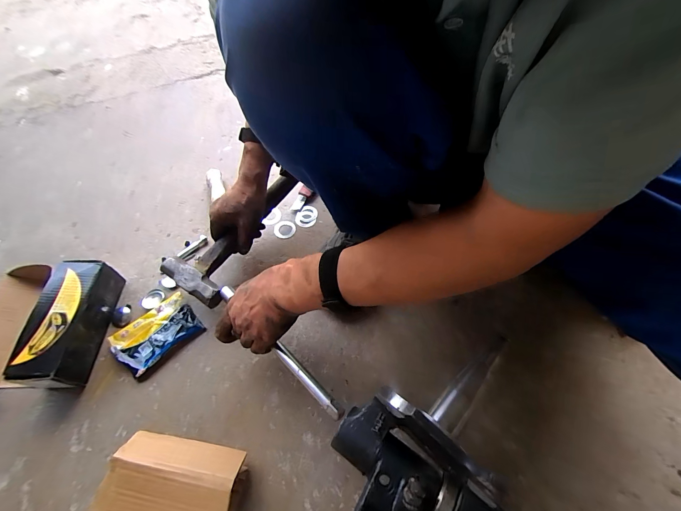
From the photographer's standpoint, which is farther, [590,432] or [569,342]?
[569,342]

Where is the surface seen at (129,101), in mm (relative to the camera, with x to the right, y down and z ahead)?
(-583, -425, 841)

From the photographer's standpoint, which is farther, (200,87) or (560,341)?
(200,87)

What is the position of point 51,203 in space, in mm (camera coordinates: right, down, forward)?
(-593, -107, 625)

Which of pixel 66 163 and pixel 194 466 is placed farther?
pixel 66 163

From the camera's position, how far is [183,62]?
0.941 meters

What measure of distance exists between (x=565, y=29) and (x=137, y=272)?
62.0cm

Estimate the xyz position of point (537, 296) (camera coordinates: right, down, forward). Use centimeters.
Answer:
(31.8, 6.6, 48.9)

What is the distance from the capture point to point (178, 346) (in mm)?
465

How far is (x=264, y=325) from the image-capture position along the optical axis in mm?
358

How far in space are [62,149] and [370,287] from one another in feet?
2.769

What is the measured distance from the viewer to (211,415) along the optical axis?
42.1cm

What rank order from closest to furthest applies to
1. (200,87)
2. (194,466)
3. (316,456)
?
1. (194,466)
2. (316,456)
3. (200,87)

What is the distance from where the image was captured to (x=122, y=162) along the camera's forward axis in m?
0.717

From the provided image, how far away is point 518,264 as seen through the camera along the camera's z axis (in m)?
0.223

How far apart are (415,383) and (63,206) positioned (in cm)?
78.0

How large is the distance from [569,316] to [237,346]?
1.702ft

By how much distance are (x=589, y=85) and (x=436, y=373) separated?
1.305 ft

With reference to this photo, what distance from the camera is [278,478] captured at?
382mm

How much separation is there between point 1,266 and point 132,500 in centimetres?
48.0

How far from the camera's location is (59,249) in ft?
1.801

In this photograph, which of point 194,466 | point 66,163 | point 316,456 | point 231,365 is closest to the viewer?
point 194,466

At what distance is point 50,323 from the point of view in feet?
1.350
